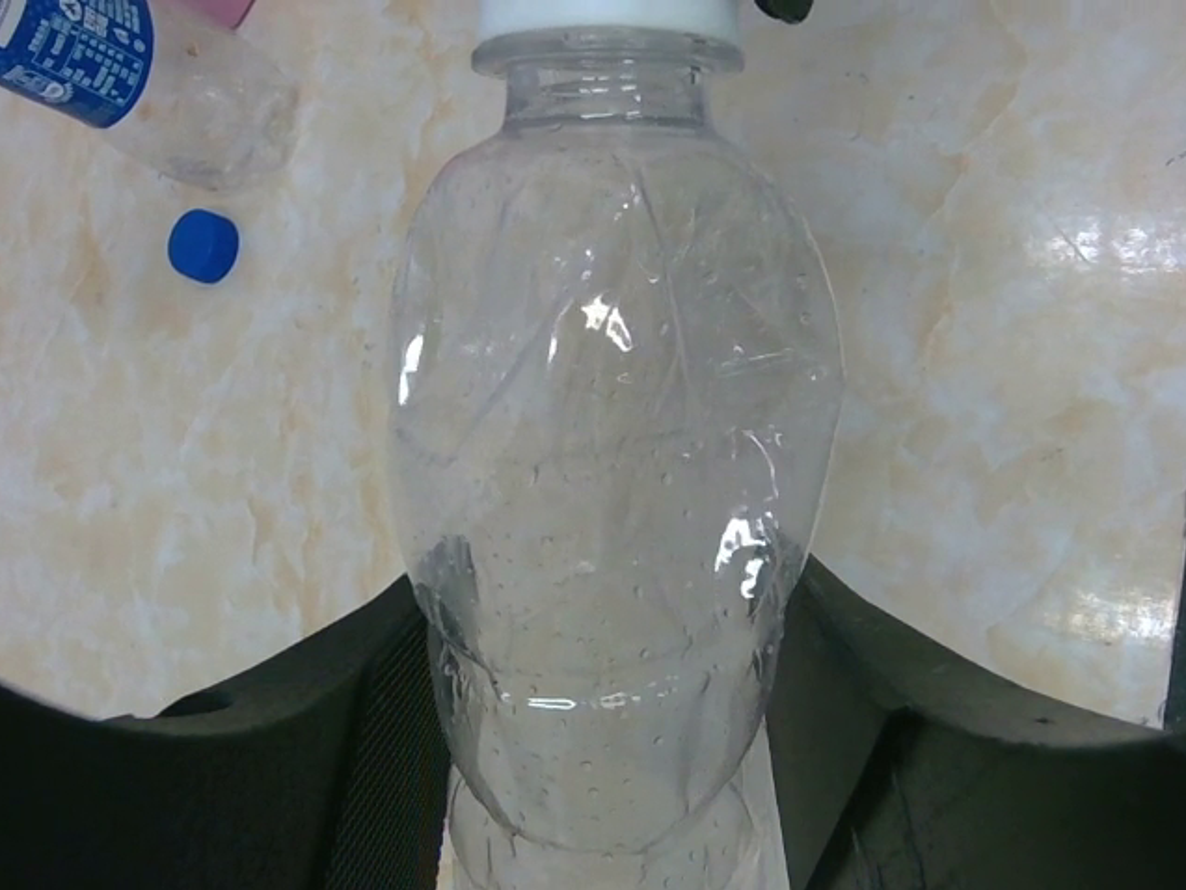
If a finger tracing straight across the picture must touch the blue cap near (202, 246) before the bottle near (619, 380), does it start from the left or right?
1: left 2: right
Answer: 1
Suppose a coordinate system puts the blue cap near (202, 246) at a lower x than the bottle near (619, 380). Toward which image side, right or left, does x increase?
1: left 2: right
Answer: 2
A robot must accept the correct claim about distance to the camera. Which does it accept: the blue cap near (202, 246) is nearer or the bottle near (619, 380) is nearer?
1: the bottle is nearer 2: the blue cap is nearer
Answer: 1
Suppose one were moved onto the camera's line of sight to the other, both keeping their distances. Which of the bottle near (619, 380) or the blue cap near (202, 246) would do the blocking?
1: the bottle 2: the blue cap
Answer: 1
